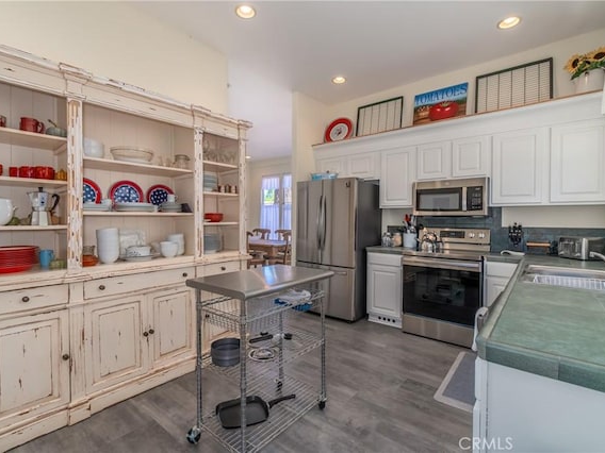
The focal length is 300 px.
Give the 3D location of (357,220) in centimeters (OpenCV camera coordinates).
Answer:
(65, -7, 362)

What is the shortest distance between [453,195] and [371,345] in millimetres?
1839

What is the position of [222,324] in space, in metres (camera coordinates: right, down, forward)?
(-0.44, 0.54, 1.64)

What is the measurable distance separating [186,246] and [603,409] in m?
2.63

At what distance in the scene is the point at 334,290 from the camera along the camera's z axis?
3.79m

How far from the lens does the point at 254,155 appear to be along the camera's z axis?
325 inches

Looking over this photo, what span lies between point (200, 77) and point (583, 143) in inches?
140

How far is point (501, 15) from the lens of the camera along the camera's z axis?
258 cm

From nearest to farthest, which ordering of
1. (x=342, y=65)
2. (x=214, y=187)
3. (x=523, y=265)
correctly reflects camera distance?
(x=523, y=265) → (x=214, y=187) → (x=342, y=65)

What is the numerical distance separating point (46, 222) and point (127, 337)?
94 centimetres

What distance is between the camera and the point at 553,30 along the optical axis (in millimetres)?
2827

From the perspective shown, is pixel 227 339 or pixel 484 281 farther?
pixel 484 281

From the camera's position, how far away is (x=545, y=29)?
281cm

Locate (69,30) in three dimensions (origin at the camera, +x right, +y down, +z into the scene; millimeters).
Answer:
(-1667, -1405, 2120)

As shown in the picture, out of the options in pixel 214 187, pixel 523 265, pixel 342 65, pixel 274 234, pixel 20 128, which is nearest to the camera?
pixel 20 128

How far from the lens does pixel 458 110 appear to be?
3.51 metres

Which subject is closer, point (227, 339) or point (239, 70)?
point (227, 339)

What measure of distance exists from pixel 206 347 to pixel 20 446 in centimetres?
125

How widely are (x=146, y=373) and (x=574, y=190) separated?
3.90 metres

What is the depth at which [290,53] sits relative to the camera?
10.4ft

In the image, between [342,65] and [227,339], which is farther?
[342,65]

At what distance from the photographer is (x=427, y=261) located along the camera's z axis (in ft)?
10.4

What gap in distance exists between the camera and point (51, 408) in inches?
69.9
